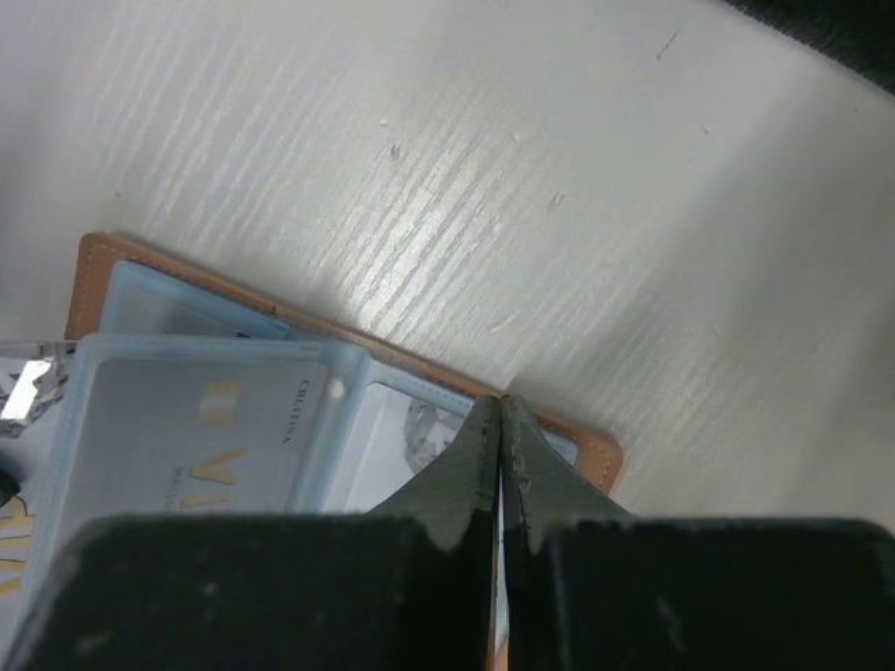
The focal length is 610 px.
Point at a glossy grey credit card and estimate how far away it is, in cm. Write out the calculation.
Position in the image: (197, 425)
Edges: (76, 451), (302, 455)
Size in pixels = sqrt((302 - 76)^2 + (455 - 451)^2) = 226 px
True size: about 5.1 cm
Distance from the camera = focal length * true size / size in pixels = 610 * 5.1 / 226 = 13.8 cm
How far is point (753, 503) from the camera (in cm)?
15.8
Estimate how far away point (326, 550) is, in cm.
3.3
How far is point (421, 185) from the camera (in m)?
0.154
